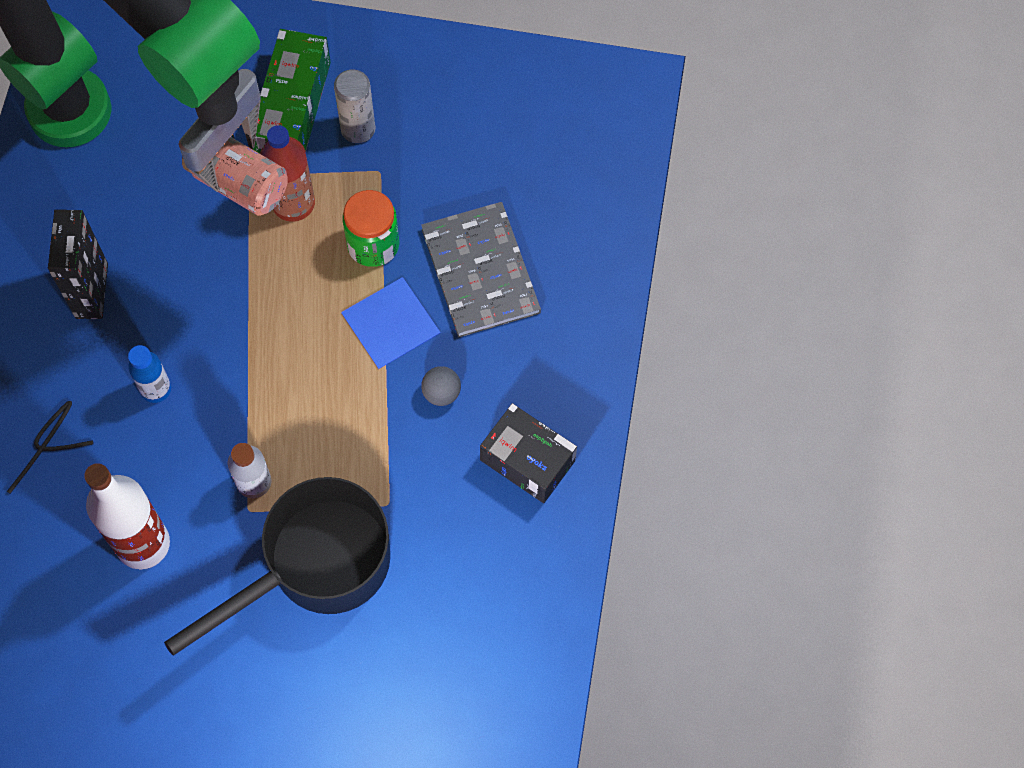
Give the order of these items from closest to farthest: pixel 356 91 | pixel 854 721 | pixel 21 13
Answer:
1. pixel 21 13
2. pixel 356 91
3. pixel 854 721

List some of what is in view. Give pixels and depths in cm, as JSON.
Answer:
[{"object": "pot", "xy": [313, 554], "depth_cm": 239.8}, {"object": "jar", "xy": [370, 228], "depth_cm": 246.8}]

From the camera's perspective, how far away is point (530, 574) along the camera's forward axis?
239.6cm

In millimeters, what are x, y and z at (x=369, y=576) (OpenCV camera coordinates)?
(-197, 267, 2388)

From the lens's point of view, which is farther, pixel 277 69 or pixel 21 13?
pixel 277 69

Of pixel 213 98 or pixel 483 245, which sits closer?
pixel 213 98

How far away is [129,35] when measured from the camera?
2.706m

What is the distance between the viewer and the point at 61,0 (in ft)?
8.951

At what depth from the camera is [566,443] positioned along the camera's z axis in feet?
7.863

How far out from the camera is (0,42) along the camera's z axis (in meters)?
3.611

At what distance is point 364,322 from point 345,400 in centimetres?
12.4

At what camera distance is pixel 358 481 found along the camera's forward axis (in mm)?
2442

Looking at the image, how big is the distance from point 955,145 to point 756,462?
82.2 cm

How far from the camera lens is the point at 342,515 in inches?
95.25

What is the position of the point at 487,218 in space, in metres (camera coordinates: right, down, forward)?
(-0.037, -0.248, 2.579)

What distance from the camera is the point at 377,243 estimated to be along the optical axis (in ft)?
8.168

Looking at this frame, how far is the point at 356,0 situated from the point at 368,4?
28mm

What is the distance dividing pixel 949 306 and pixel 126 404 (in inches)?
67.37
